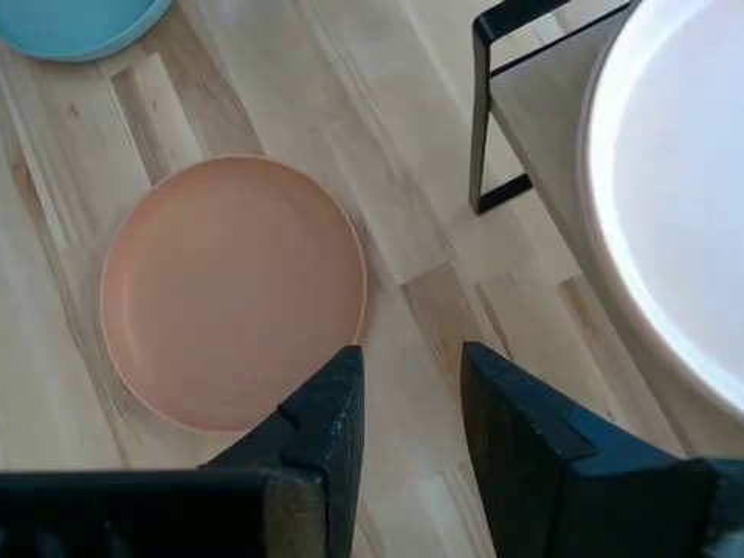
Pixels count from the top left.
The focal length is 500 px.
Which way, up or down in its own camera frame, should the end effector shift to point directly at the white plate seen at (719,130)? up
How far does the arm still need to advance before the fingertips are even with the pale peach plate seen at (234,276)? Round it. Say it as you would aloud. twenty-four centimetres
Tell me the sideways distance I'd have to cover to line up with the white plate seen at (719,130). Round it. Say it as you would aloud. right by twelve centimetres
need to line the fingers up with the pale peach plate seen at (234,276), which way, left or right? left
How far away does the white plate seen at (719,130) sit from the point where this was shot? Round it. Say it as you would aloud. eighteen centimetres
